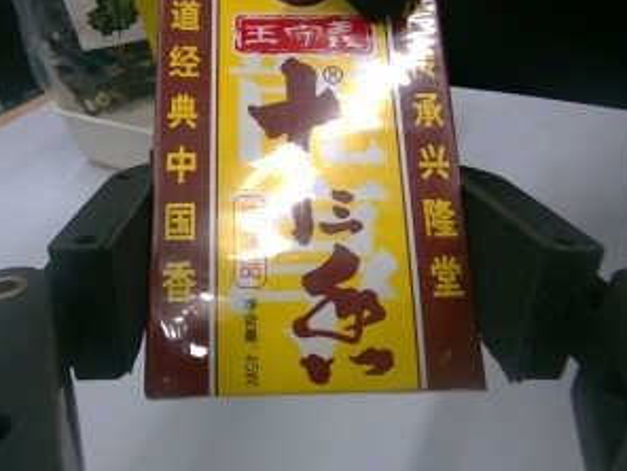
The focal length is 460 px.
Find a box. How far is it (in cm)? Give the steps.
Pixel: (312, 285)
Edge pixels: (155, 180), (458, 180)
Apparent span = 458 - 155 = 303 px
True span: about 5.2 cm
Depth = focal length * true span / apparent span = 460 * 5.2 / 303 = 7.9 cm
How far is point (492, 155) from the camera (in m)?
0.33
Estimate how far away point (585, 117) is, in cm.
35.3
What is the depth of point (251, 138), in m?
0.08
